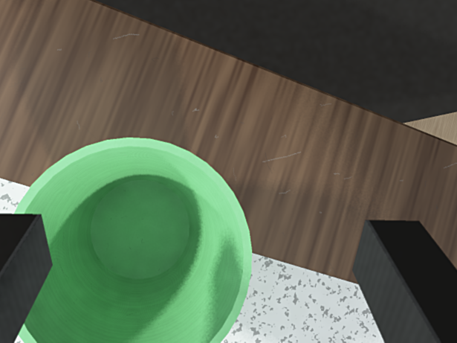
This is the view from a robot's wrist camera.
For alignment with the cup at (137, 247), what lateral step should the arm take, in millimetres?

Left by 37 millimetres.

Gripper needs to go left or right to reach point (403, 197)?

Right.

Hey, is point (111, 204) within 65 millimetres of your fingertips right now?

No.

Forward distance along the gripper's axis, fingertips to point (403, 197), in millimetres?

114 millimetres.

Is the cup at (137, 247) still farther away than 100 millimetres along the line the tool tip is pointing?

No.

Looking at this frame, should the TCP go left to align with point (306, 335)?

No.

